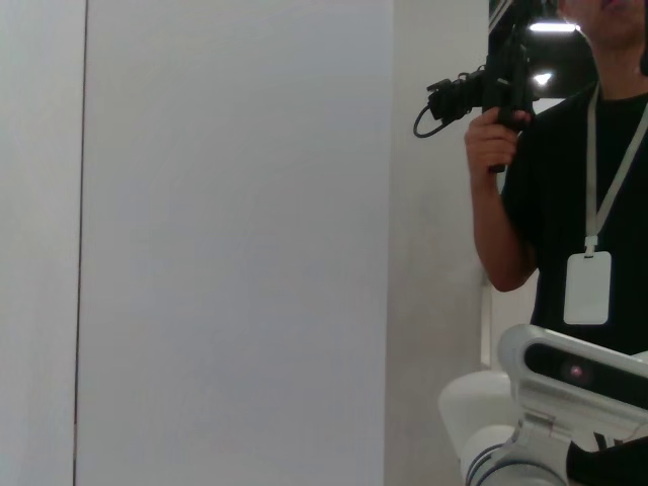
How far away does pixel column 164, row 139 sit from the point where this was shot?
It's roughly 77 centimetres from the lens.
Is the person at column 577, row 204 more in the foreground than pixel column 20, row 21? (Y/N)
N
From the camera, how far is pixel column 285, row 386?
77 centimetres from the camera.
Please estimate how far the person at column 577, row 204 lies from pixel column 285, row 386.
Somewhere around 54 centimetres.
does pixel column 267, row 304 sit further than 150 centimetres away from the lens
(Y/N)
N
